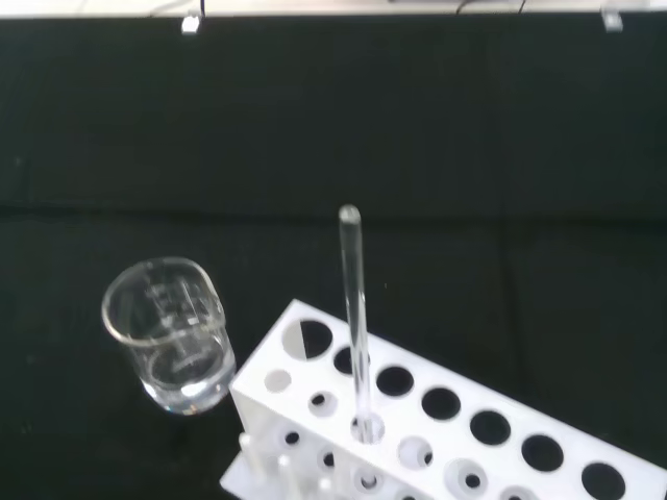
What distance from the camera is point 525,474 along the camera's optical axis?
0.325 metres

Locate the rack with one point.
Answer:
(447,417)

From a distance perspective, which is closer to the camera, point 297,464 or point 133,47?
point 297,464

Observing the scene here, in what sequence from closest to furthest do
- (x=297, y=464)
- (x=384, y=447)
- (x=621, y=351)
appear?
(x=384, y=447), (x=297, y=464), (x=621, y=351)

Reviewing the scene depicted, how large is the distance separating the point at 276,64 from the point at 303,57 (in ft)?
0.104

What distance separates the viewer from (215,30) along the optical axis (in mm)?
764

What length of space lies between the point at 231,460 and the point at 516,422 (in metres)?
0.192

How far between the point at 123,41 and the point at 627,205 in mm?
581

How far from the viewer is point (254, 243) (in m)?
0.548

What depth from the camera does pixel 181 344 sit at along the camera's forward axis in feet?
1.283

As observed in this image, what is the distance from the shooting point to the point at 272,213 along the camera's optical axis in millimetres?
570

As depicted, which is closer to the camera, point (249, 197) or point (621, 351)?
point (621, 351)

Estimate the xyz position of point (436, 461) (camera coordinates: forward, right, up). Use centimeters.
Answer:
(33.0, 5.1, -10.9)

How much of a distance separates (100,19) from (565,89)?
554mm

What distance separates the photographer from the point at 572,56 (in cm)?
69.8

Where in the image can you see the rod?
(354, 314)

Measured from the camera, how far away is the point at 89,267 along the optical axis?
0.539m

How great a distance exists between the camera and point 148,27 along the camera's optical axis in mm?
775

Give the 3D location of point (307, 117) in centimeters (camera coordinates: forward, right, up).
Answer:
(65.4, -2.9, 13.8)
